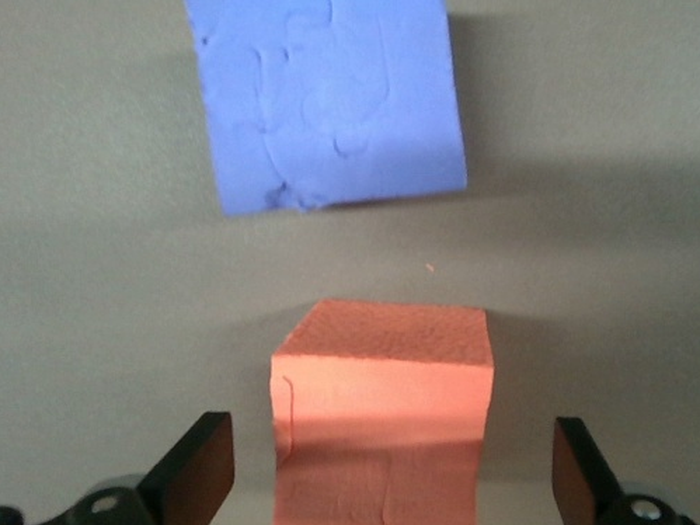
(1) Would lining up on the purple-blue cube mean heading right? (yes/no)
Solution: no
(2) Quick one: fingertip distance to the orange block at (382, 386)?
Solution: 34 millimeters
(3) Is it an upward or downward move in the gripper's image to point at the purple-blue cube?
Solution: up
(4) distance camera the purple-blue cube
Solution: 129 millimeters
